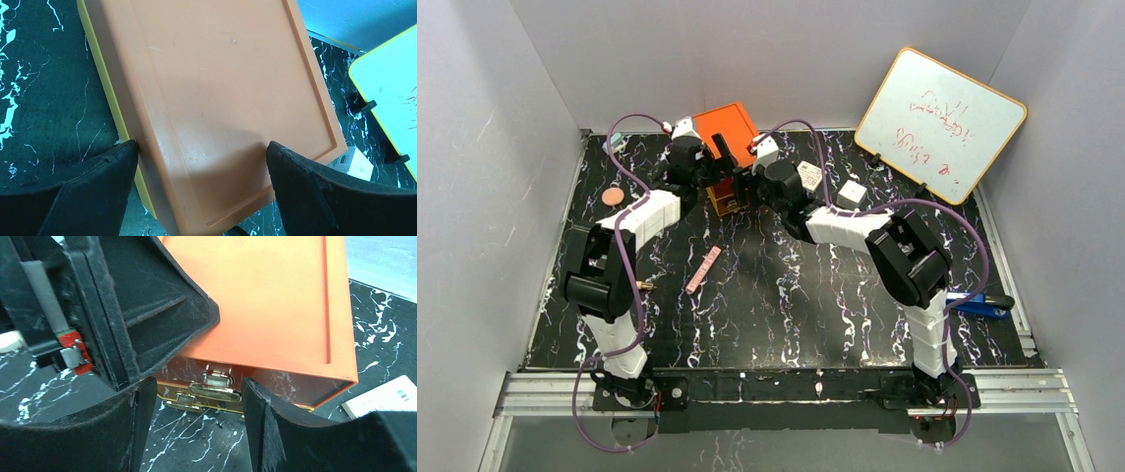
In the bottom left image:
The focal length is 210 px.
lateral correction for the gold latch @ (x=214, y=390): right: 0.011 m
